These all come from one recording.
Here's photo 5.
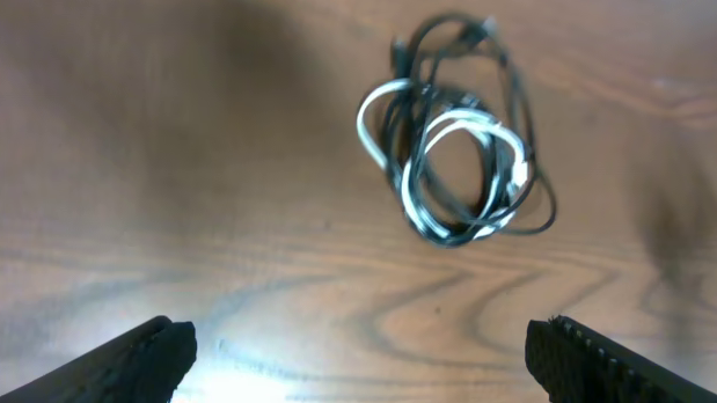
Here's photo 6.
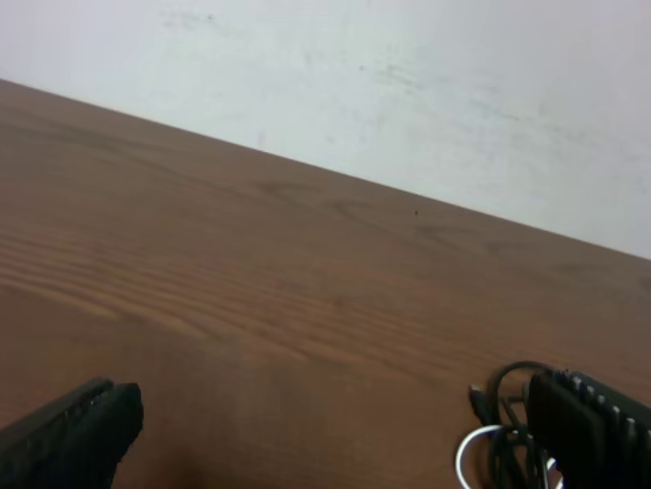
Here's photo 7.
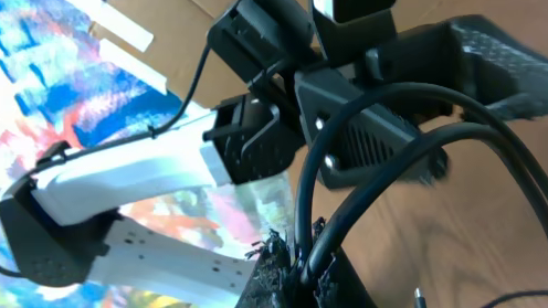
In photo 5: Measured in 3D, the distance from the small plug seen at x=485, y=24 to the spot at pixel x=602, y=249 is 253 mm.
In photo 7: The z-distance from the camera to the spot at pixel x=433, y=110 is 222 mm.
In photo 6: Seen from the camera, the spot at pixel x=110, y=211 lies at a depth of 401 mm.
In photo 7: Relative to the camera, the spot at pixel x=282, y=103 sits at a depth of 289 mm.
